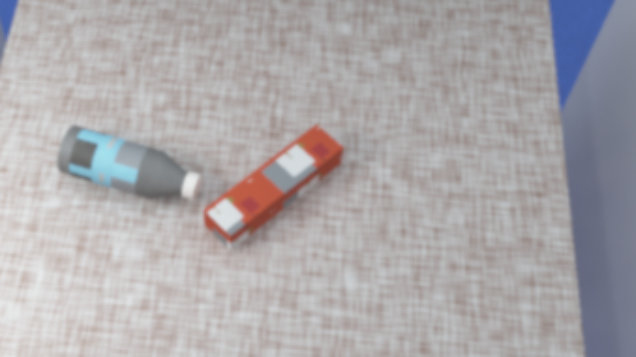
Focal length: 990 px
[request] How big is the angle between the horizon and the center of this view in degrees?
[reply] 57 deg.
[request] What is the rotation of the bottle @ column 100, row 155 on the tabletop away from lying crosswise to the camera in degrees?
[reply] 16 deg.
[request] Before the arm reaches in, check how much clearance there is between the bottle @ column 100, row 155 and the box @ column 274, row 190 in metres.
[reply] 0.022 m.
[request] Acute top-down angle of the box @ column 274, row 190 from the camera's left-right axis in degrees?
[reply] 45 deg.
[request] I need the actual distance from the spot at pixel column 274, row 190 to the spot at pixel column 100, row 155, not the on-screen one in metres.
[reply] 0.202 m.
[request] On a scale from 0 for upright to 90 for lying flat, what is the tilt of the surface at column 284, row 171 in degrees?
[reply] 90 deg.
